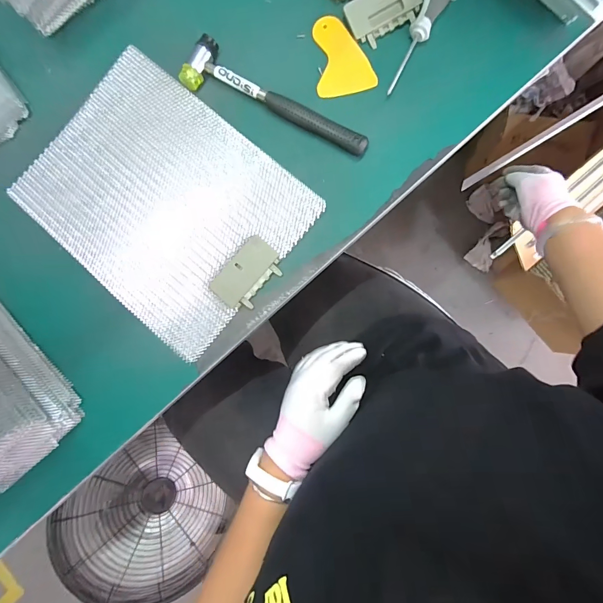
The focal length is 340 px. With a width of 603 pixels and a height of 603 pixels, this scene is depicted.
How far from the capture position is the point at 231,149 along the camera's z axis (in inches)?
16.69

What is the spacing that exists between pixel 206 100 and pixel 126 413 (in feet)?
1.665

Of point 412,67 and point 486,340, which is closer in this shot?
point 412,67

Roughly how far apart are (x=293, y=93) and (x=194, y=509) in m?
0.944

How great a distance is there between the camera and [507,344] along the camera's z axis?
1067 millimetres

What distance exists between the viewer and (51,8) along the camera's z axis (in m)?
0.419

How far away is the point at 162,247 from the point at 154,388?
334 millimetres

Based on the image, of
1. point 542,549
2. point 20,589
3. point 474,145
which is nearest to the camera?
point 542,549

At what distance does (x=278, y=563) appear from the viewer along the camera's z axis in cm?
27.0

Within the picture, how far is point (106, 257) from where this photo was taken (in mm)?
430

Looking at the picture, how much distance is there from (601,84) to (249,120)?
38.61 inches

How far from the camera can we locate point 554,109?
911mm

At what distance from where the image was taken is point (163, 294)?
41.8 centimetres

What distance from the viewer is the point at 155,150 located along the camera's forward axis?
17.21 inches

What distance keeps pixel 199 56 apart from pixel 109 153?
163 mm

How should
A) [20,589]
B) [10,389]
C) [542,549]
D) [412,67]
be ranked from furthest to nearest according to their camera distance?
[20,589] > [412,67] > [10,389] > [542,549]

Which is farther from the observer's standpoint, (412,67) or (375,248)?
(375,248)

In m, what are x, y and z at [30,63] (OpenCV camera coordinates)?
(-0.352, -0.309, 0.457)

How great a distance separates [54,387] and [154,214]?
0.240 metres

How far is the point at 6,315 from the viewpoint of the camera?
0.444 metres

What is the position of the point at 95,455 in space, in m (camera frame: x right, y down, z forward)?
(-0.329, 0.246, 0.552)

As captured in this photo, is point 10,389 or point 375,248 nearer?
point 10,389

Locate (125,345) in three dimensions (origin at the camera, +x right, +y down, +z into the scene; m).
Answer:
(-0.313, 0.079, 0.616)
